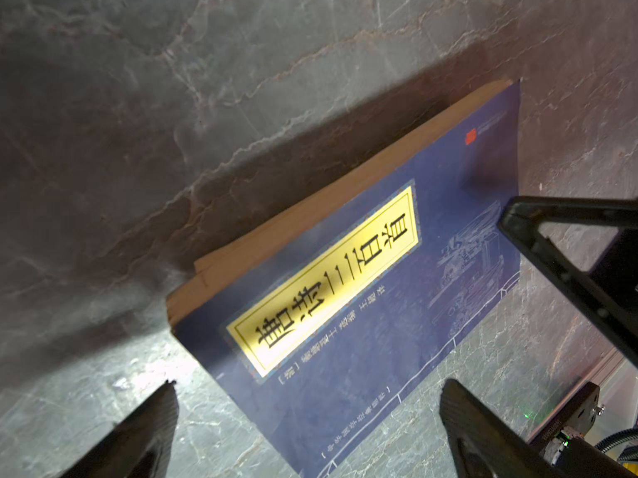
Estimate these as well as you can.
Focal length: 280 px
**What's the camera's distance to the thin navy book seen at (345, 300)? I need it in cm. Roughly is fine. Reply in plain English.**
Measured from the camera, the thin navy book seen at (345, 300) is 12 centimeters away.

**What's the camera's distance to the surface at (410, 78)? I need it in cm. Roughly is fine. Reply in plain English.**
Measured from the camera, the surface at (410, 78) is 15 centimeters away.

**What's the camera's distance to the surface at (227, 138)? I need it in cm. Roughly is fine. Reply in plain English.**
Measured from the camera, the surface at (227, 138) is 11 centimeters away.

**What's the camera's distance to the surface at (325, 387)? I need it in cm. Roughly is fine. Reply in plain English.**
Measured from the camera, the surface at (325, 387) is 13 centimeters away.

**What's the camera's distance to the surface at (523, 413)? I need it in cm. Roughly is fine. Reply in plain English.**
Measured from the camera, the surface at (523, 413) is 30 centimeters away.

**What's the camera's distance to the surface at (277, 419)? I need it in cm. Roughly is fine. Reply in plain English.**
Measured from the camera, the surface at (277, 419) is 12 centimeters away.

